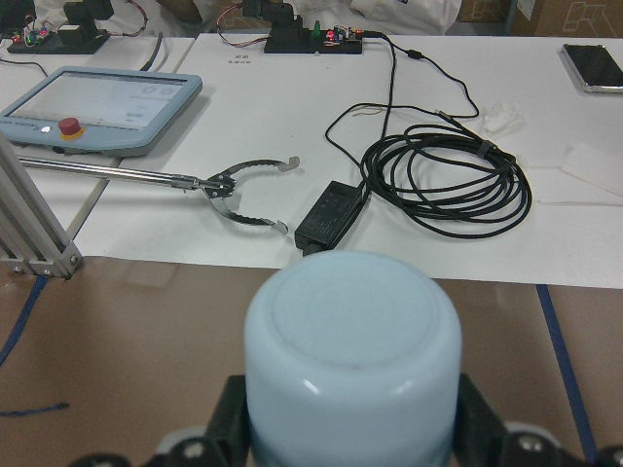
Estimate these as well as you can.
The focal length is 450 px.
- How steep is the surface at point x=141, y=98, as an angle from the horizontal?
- ~1°
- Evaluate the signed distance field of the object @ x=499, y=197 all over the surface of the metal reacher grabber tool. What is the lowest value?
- ~8.8 cm
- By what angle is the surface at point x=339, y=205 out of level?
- ~3°
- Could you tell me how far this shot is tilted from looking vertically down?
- ~42°
